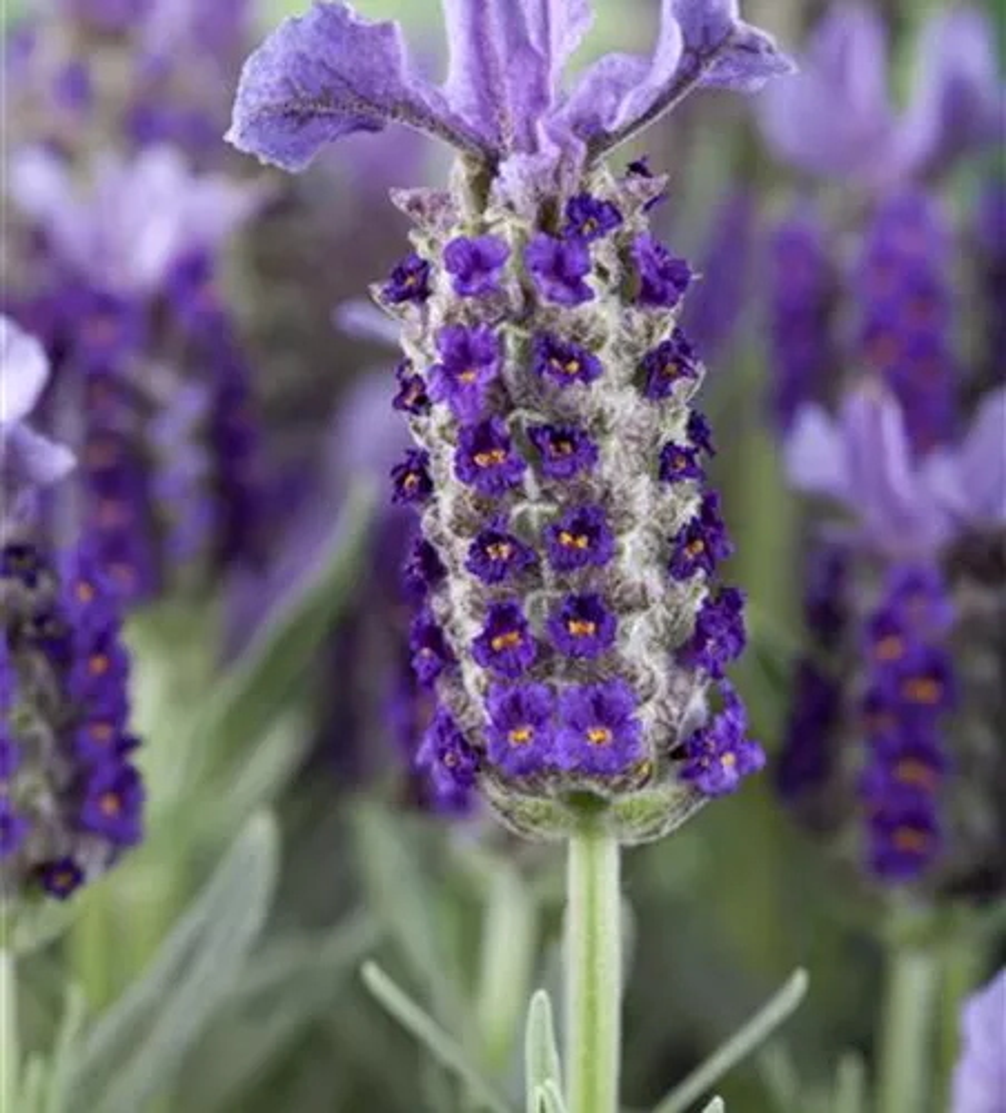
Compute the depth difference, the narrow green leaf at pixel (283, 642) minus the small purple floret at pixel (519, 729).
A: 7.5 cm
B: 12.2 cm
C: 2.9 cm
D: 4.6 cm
A
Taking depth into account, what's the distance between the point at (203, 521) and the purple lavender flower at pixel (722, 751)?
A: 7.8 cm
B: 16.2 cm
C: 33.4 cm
A
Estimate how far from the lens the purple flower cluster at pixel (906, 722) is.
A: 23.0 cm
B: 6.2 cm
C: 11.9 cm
A
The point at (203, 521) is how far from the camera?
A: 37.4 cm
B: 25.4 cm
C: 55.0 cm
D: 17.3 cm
B
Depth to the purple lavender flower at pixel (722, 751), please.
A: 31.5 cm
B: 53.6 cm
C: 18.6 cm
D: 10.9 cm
C
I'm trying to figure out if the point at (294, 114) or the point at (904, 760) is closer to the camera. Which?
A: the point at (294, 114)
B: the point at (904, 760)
A
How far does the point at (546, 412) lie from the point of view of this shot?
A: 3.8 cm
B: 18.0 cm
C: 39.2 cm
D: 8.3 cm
B
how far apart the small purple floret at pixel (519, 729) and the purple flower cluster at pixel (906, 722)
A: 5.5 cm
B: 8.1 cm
A
